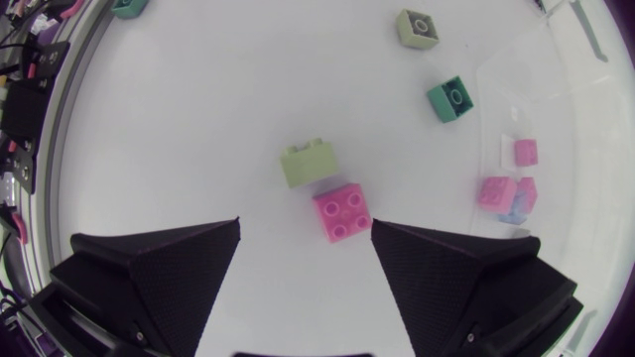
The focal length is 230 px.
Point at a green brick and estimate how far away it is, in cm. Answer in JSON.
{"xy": [310, 163], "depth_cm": 12.9}
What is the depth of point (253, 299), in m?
0.151
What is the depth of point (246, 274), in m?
0.152
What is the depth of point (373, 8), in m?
0.172
